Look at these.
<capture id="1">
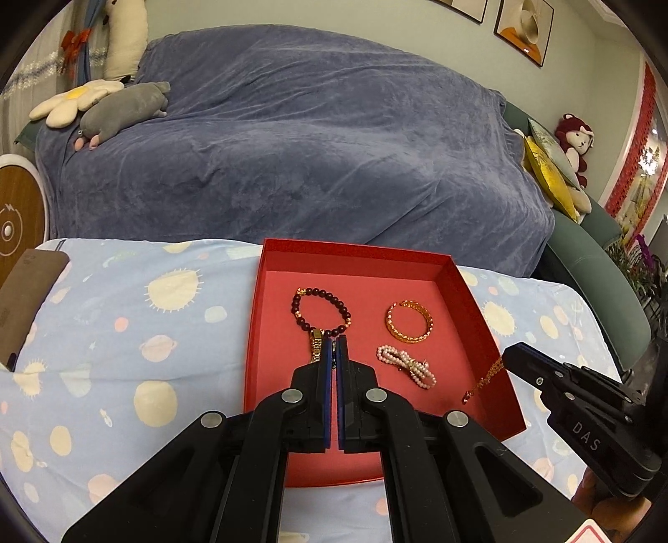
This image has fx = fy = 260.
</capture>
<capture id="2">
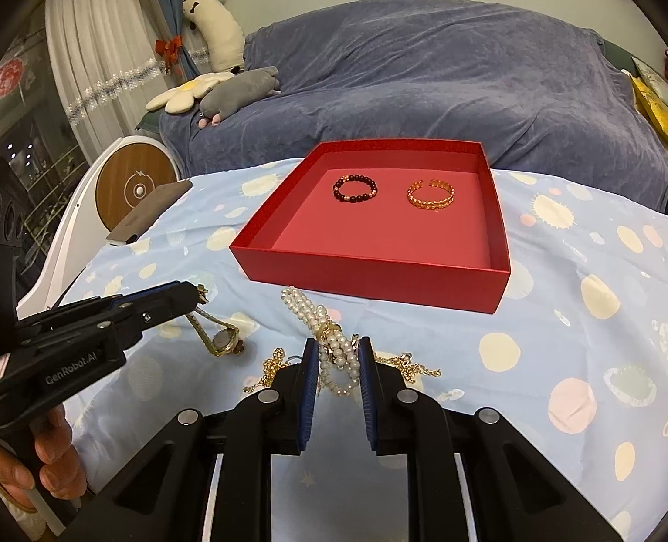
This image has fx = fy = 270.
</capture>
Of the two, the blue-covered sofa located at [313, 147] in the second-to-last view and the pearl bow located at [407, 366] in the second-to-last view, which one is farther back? The blue-covered sofa.
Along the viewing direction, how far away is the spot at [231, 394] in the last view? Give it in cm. Around 18.8 cm.
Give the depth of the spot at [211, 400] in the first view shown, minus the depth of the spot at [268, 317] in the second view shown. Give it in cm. -4.3 cm.
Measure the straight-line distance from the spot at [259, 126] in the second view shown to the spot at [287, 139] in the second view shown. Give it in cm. Around 13.6 cm.
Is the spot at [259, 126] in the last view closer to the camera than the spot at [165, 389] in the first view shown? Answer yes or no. No.
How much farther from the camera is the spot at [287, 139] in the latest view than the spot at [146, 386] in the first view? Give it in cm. 69.2 cm.
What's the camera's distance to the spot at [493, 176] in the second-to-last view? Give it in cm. Around 87.9 cm.
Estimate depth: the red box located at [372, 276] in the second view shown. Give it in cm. Around 20.1 cm.
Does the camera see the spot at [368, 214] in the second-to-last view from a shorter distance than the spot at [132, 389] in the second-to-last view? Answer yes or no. No.
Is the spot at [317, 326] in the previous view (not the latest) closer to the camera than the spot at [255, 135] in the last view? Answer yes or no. Yes.
